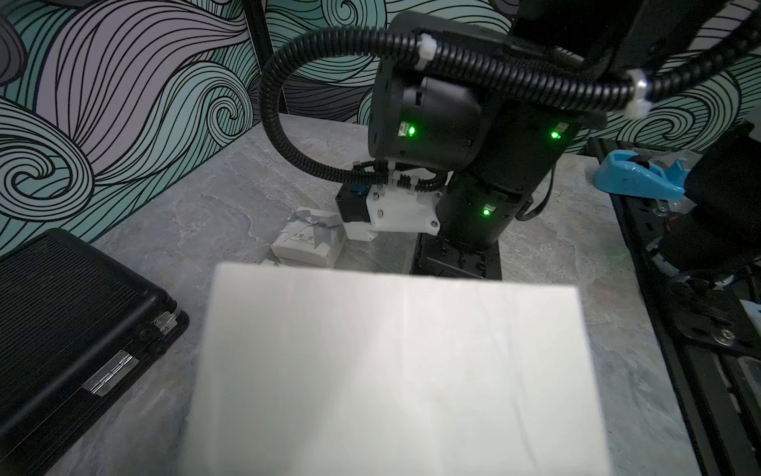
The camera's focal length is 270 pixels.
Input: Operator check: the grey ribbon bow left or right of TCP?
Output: left
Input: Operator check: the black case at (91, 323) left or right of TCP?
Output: left
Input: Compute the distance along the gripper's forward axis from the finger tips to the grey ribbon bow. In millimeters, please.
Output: 244
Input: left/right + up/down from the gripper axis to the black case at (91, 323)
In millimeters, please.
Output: 247 left and 74 down
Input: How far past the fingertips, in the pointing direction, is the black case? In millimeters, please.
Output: 115
